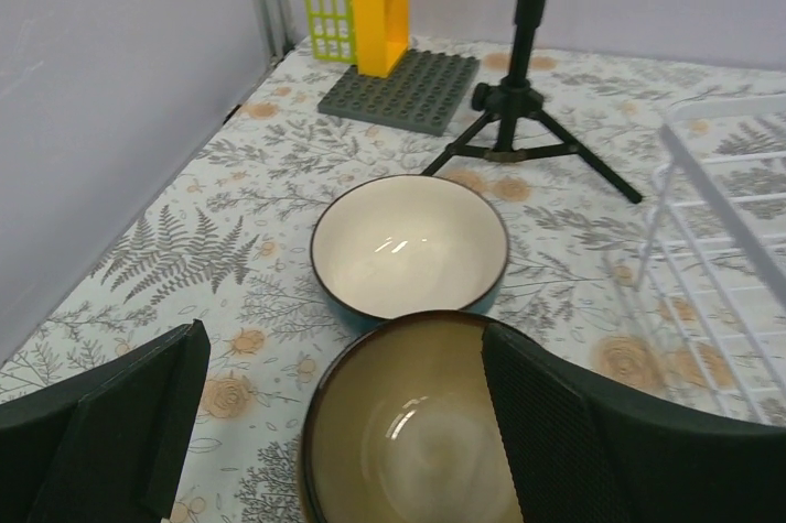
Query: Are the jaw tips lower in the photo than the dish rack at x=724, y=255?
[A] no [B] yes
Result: B
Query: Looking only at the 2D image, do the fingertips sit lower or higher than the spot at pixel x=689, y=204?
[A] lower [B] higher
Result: A
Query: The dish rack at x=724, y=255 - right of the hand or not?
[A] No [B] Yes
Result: B
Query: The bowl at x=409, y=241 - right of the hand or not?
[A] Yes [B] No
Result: A
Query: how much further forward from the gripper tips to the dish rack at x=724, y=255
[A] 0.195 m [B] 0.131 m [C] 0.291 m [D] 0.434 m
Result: B
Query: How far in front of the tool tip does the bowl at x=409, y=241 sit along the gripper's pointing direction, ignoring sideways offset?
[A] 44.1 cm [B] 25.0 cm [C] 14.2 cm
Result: C
